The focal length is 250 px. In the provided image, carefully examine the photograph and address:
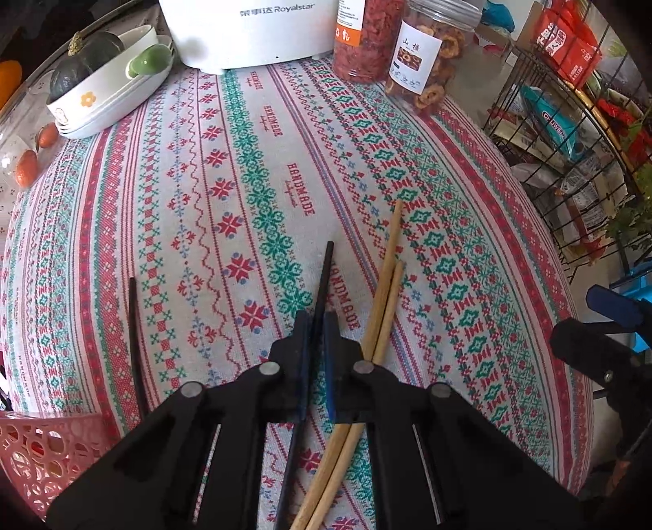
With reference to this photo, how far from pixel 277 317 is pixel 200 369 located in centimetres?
5.1

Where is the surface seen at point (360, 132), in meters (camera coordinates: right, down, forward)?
(0.034, -0.094, 0.172)

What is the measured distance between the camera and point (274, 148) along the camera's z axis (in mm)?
163

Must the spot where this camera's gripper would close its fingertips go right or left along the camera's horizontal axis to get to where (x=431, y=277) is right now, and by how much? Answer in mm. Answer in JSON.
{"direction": "right", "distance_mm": 68}

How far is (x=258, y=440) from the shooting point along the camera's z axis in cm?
5.1

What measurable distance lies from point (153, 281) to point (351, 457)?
14.9 cm

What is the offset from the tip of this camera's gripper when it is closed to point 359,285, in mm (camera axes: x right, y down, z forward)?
(24, -20, 2)

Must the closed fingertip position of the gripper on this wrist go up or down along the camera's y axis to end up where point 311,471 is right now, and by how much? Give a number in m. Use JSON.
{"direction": "down", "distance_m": 0.077}

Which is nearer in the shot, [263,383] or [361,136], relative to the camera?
[263,383]

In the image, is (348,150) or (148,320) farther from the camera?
(348,150)

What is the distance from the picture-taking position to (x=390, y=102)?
7.50 inches

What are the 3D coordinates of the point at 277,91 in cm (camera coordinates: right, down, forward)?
(-3.4, -14.8, 18.7)

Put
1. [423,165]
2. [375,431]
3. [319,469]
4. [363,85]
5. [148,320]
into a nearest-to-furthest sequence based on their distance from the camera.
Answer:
[375,431] < [319,469] < [148,320] < [423,165] < [363,85]

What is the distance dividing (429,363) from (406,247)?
0.223ft

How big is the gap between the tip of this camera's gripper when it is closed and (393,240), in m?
0.064

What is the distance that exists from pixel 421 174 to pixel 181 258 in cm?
16.9

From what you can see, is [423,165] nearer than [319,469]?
No

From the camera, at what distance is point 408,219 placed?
0.485 feet

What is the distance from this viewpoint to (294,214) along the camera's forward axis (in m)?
0.146

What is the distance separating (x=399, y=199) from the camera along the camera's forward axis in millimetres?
152

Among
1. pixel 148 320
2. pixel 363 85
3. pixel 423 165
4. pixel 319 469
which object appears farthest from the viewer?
pixel 363 85

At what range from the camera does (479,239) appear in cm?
14.3

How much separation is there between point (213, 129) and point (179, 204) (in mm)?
70

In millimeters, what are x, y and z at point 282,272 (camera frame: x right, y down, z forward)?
(-17, 9, 134)

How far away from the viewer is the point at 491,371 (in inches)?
4.45

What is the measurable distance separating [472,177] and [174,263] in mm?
221

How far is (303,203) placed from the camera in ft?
0.488
